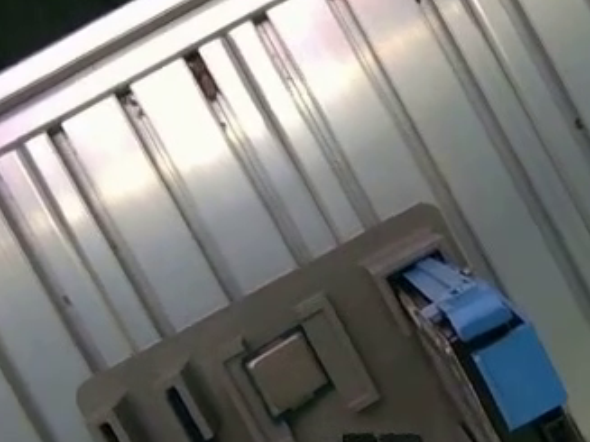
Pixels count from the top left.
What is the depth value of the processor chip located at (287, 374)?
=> The camera is 14.0 in from the processor chip located at (287, 374).
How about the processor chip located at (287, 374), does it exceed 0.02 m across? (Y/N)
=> Y
